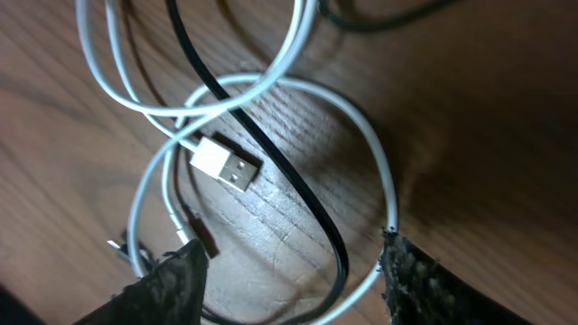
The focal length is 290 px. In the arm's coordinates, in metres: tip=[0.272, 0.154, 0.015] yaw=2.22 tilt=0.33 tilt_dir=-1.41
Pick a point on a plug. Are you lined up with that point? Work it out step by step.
Plug: pixel (215, 159)
Where the gripper would land: (307, 226)
Error right in the image ≈ -0.038 m
Error up in the image ≈ 0.028 m
Image right, in the arm's axes = (cos(yaw), sin(yaw)) = (cos(2.22), sin(2.22)) = (-0.605, 0.797)
Image up, in the arm's axes = (-sin(yaw), cos(yaw)) = (-0.797, -0.605)
Move = error right × image right + error up × image up = -0.038 × (-0.605, 0.797) + 0.028 × (-0.797, -0.605) = (0.001, -0.047) m
Goal = tip + move = (0.272, 0.154) + (0.001, -0.047) = (0.273, 0.107) m
Length of the move = √(0.001² + (-0.047)²) = 0.047 m
Lined up (within 0.02 m)? 0.047 ≥ 0.02, so no
